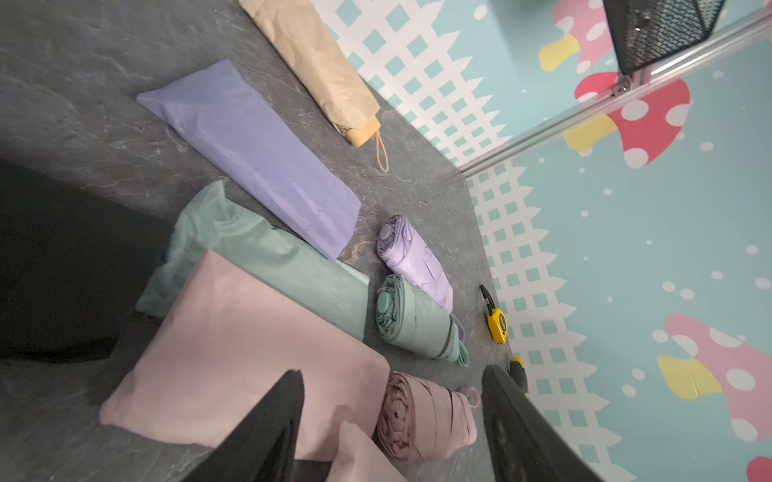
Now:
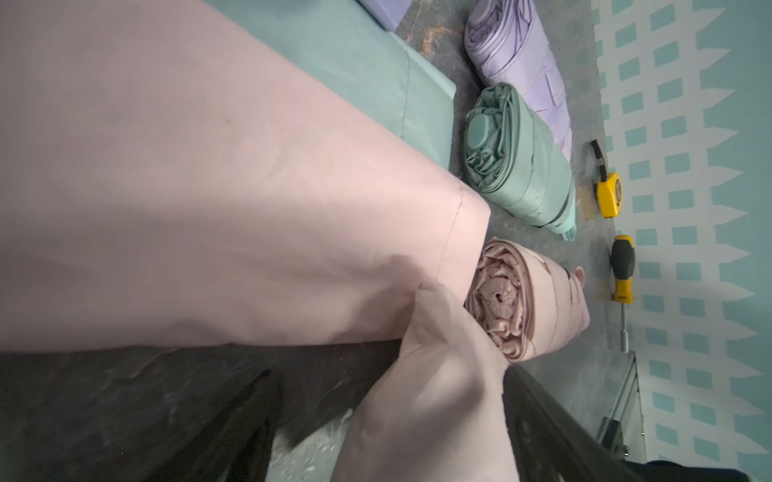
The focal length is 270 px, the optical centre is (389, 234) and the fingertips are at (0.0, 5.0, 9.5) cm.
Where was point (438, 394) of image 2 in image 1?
out of view
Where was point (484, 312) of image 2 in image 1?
[388, 427]
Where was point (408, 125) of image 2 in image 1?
[339, 307]
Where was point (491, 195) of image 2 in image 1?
[392, 342]
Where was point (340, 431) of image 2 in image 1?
out of view
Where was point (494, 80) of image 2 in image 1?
[394, 269]
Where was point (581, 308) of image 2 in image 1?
[466, 422]
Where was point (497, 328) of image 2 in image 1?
[395, 438]
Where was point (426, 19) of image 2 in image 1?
[354, 239]
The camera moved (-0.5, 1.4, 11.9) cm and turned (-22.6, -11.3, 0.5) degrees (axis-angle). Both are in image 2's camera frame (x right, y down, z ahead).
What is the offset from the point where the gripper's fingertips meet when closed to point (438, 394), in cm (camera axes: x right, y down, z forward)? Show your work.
In image 1: out of view, so can't triangulate
Depth ≈ 11.0 cm
Right of the camera ≈ 2.0 cm
Down from the camera ≈ 6.1 cm
From the fingertips = (right, down, depth) − fingertips = (2.0, 6.1, 11.0) − (0.0, 5.0, 9.5) = (2.0, 1.1, 1.5) cm
Would the fingertips close on that exact spot? maybe
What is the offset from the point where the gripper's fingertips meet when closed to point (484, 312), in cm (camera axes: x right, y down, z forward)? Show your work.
In image 1: (388, 427)
Lens distortion: small
With the camera's turn undone = (388, 427) rotated by (22.6, 11.3, -0.5) degrees = (439, 298)
Parallax in x = 439 − 484 = -45 px
Pixels from centre = 439 − 389 = 50 px
Depth = (focal length × move right − pixels from centre × move ahead) ÷ parallax = (270 × (-0.5) − 50 × 11.9) ÷ (-45) = (-135 − 595) ÷ (-45) = -730 ÷ (-45) = 16.2 cm
Right of the camera ≈ 5.7 cm
Down from the camera ≈ 4.4 cm
From the fingertips = (right, down, depth) − fingertips = (5.7, 4.4, 16.2) − (0.0, 5.0, 9.5) = (5.7, -0.6, 6.7) cm
Would the fingertips close on that exact spot? no
